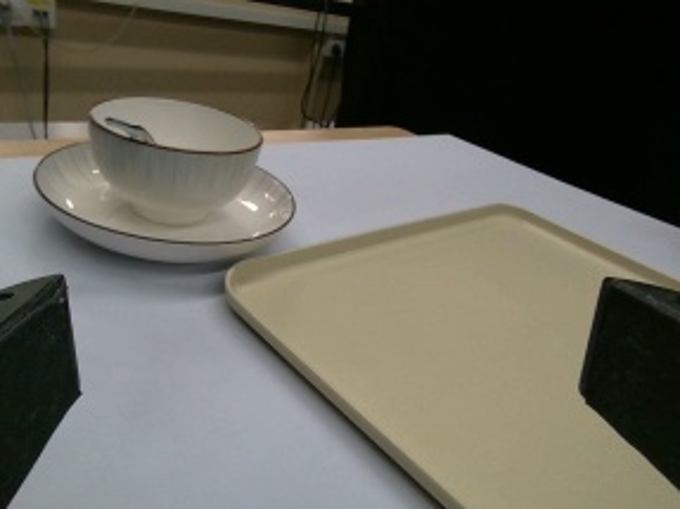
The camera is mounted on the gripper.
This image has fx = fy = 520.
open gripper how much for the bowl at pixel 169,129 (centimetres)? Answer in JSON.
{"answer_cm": 10.1}
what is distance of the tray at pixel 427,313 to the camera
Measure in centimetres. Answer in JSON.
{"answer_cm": 33.8}
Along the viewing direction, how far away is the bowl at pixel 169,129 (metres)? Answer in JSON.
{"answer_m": 0.394}
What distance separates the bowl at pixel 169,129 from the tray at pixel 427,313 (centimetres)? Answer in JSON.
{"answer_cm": 23.5}
